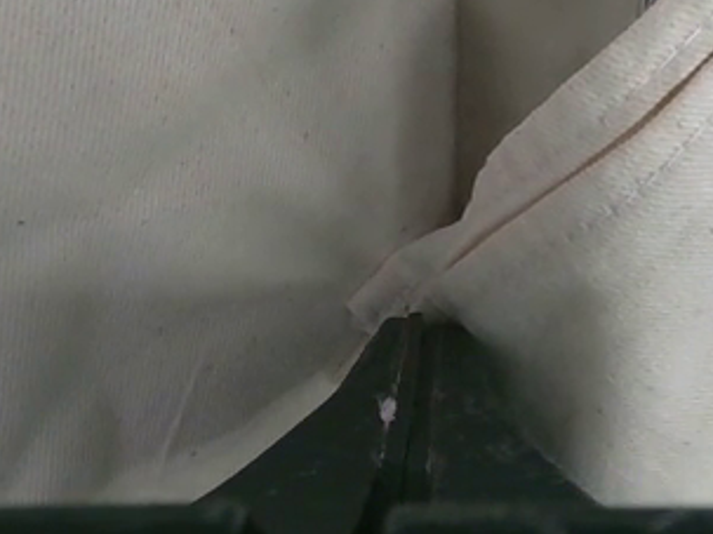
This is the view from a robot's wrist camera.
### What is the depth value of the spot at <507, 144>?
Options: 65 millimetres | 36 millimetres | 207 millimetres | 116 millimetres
116 millimetres

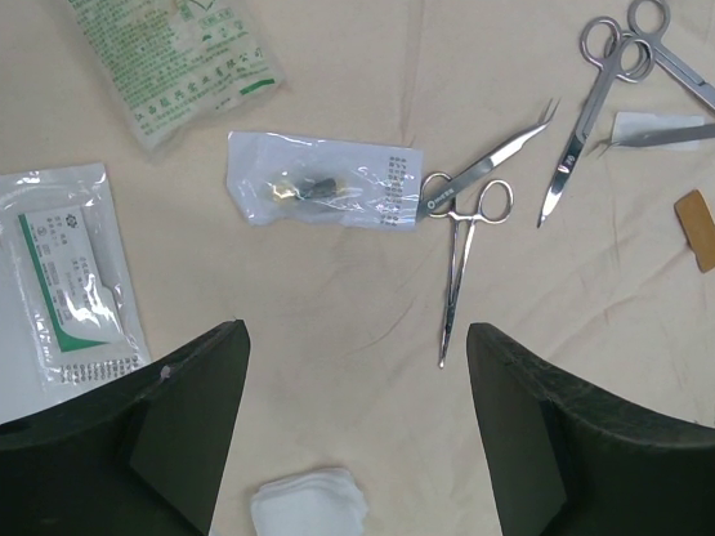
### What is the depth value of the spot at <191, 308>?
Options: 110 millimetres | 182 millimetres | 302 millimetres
302 millimetres

